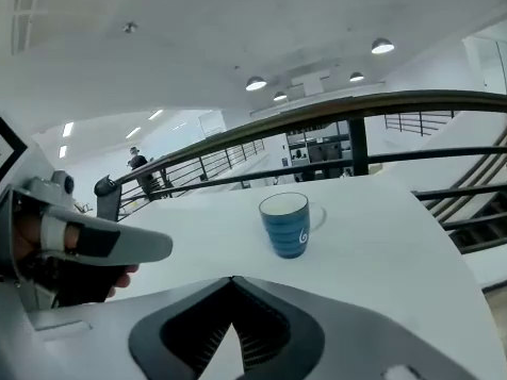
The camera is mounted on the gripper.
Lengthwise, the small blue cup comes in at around 108 millimetres.
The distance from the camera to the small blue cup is 251 millimetres.
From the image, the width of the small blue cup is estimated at 68 millimetres.
